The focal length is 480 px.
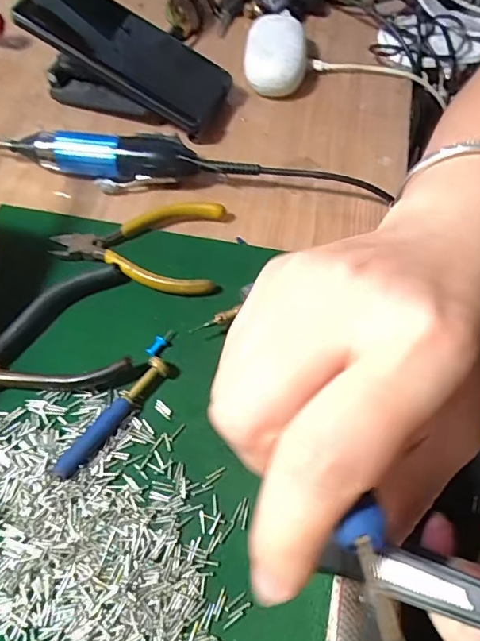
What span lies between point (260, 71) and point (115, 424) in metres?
0.329

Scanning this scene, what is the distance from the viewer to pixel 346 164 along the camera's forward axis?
0.399 meters

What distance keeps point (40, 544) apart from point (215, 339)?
152 millimetres

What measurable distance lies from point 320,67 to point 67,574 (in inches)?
17.95

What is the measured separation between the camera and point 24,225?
37.2 centimetres

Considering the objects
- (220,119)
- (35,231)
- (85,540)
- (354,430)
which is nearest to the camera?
(354,430)

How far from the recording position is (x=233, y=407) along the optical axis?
0.370 ft

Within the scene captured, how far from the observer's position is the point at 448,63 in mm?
463

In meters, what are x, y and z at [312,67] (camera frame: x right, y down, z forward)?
(0.069, -0.239, 0.456)

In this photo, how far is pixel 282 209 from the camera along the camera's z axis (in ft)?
1.240

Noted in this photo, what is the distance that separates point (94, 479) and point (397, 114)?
14.79 inches

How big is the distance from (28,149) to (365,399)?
37.8 cm

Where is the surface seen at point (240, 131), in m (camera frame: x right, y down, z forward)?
(0.000, -0.165, 0.422)

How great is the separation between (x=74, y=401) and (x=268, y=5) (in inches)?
17.10

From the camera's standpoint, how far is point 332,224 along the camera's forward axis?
0.371 metres

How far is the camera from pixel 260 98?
17.49 inches

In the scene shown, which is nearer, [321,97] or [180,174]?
[180,174]

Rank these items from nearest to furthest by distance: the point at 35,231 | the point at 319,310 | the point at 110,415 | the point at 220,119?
1. the point at 319,310
2. the point at 110,415
3. the point at 35,231
4. the point at 220,119

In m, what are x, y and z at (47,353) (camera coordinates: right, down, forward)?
(-0.169, 0.029, 0.422)

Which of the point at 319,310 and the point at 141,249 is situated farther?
the point at 141,249

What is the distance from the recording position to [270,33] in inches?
17.26

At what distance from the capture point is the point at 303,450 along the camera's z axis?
0.310 feet

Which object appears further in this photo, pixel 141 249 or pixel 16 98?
pixel 16 98
